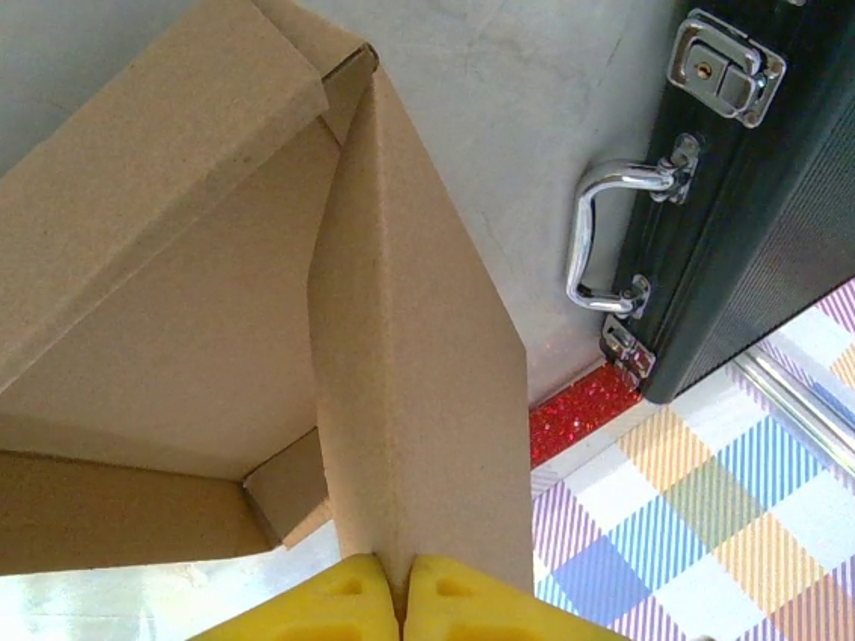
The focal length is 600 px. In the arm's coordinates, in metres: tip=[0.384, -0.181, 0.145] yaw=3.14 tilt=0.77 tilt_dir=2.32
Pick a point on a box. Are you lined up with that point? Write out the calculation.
Box: pixel (222, 286)
Spot straight below the gripper: (362, 527)
Offset right in the image ≈ 0.008 m (measured parallel to the ground, though from here the point appears left of the landing spot)
Offset up in the image ≈ -0.030 m (measured parallel to the ground, though from here the point appears above the landing spot)
Image right, in the arm's axes = (cos(yaw), sin(yaw)) = (cos(3.14), sin(3.14)) = (-1.000, 0.002)
Image up, in the arm's axes = (-sin(yaw), cos(yaw)) = (-0.002, -1.000)
Move = offset right × image right + offset up × image up = 0.008 × (-1.000, 0.002) + (-0.030) × (-0.002, -1.000) = (-0.008, 0.030) m
New position = tip + move = (0.384, -0.181) + (-0.008, 0.030) = (0.376, -0.151) m
Length of the move = √((-0.008)² + 0.030²) = 0.031 m
Lined up (within 0.02 m)? 0.031 ≥ 0.02, so no
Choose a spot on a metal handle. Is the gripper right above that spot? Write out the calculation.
Metal handle: pixel (666, 180)
Spot straight below the gripper: (362, 527)
Offset right in the image ≈ 0.189 m
Offset up in the image ≈ -0.065 m (measured parallel to the ground, though from here the point appears above the landing spot)
Image right, in the arm's axes = (cos(yaw), sin(yaw)) = (cos(3.14), sin(3.14)) = (-1.000, 0.002)
Image up, in the arm's axes = (-sin(yaw), cos(yaw)) = (-0.002, -1.000)
Move = offset right × image right + offset up × image up = 0.189 × (-1.000, 0.002) + (-0.065) × (-0.002, -1.000) = (-0.189, 0.065) m
New position = tip + move = (0.384, -0.181) + (-0.189, 0.065) = (0.195, -0.116) m
Length of the move = √((-0.189)² + 0.065²) = 0.200 m
Lined up (within 0.02 m)? 0.200 ≥ 0.02, so no
